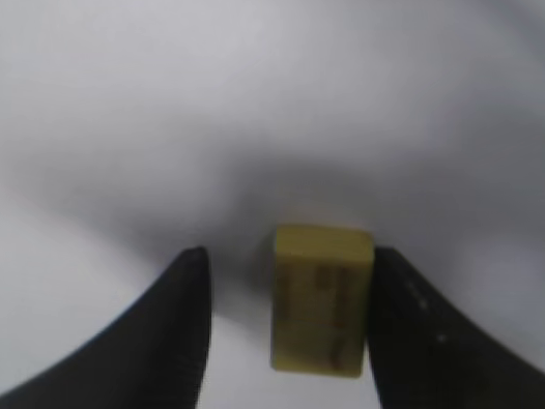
What does the yellow eraser at (323, 264) measure lengthwise? Give it in centimeters. Number only. 3.3
Width across the yellow eraser at (323, 264), please. Give it in centimeters. Number only. 2.0
what depth is the yellow eraser at (323, 264) at
Give it in centimeters. Number only. 10.6
